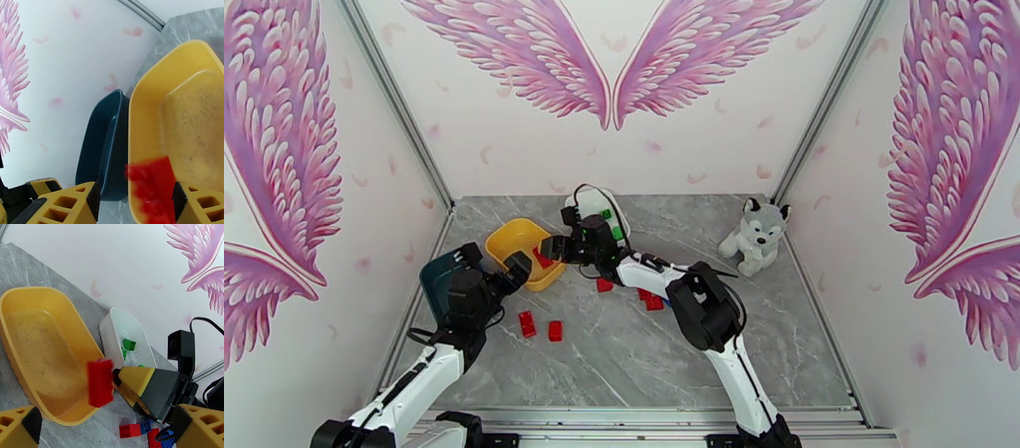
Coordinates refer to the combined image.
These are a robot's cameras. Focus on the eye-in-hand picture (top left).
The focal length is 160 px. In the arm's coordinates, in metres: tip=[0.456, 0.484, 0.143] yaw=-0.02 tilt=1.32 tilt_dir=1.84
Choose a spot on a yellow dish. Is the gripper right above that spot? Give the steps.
Yellow dish: pixel (150, 108)
Spot straight below the gripper: (213, 195)
Error right in the picture ≈ -0.070 m
Error up in the picture ≈ 0.170 m
Picture right, in the arm's axes = (cos(yaw), sin(yaw)) = (cos(-0.02), sin(-0.02)) = (1.000, -0.020)
Picture up, in the arm's axes = (-sin(yaw), cos(yaw)) = (0.020, 1.000)
Move = error right * picture right + error up * picture up = -0.070 * (1.000, -0.020) + 0.170 * (0.020, 1.000) = (-0.067, 0.171) m
New position = tip + move = (0.456, 0.484) + (-0.067, 0.171) = (0.389, 0.655) m
Length of the move = sqrt((-0.067)^2 + 0.171^2) = 0.184 m
Lined up (within 0.02 m)? 0.184 >= 0.02, so no
